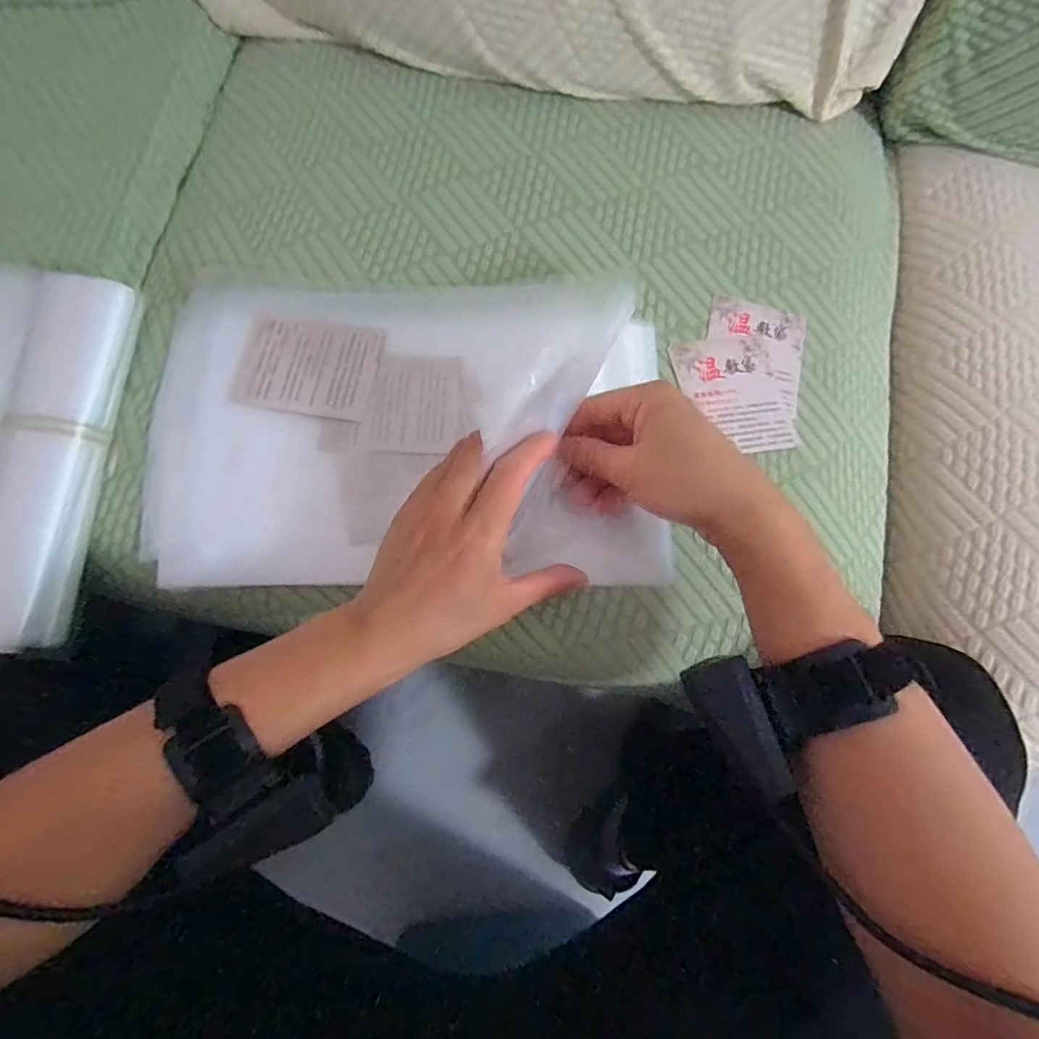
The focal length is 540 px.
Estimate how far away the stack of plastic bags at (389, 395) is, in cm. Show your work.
Edge pixels: (141, 535), (671, 532)
Physical size ≈ 38.6 cm
Size in pixels = √((671 − 141)² + (535 − 532)²) = 530 px
Depth = focal length × physical size / size in pixels = 540 × 38.6 / 530 = 39.3 cm
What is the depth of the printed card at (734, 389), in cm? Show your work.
Edge pixels: (674, 376), (799, 376)
Physical size ≈ 9.6 cm
Size in pixels = 799 − 674 = 125 px
Depth = focal length × physical size / size in pixels = 540 × 9.6 / 125 = 41.5 cm
